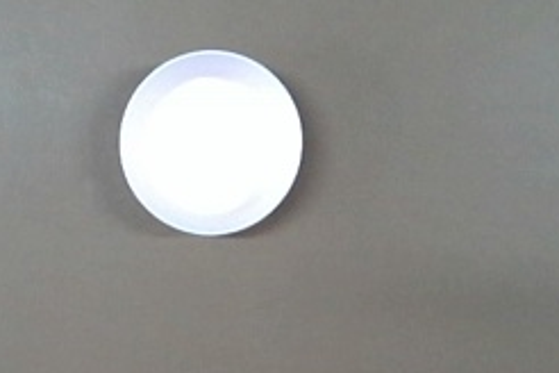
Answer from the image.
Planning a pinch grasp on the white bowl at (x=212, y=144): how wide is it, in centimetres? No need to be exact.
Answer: Close to 12 cm.
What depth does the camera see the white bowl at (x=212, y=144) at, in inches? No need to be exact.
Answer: Estimated at 24 in.
